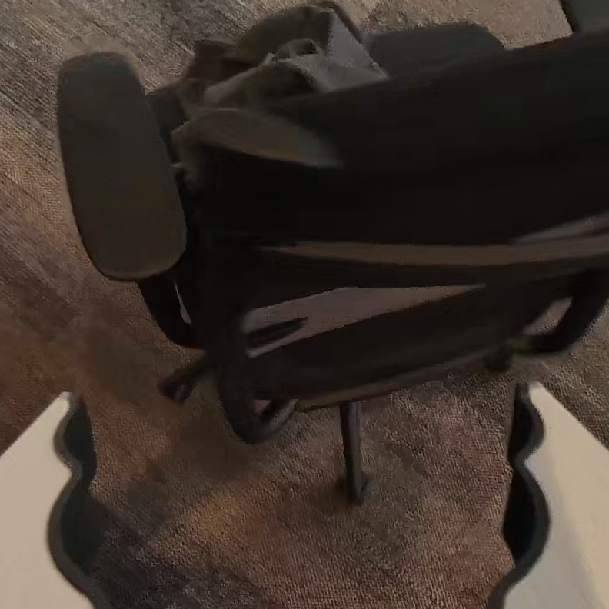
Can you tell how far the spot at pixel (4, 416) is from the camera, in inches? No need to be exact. About 46 inches
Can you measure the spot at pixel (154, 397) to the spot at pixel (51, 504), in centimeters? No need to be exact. About 113 centimeters
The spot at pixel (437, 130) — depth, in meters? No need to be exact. About 0.27 meters
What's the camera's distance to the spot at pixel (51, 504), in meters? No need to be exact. About 0.09 meters
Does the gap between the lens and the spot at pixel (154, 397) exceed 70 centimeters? Yes
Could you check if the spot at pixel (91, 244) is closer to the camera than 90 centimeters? Yes
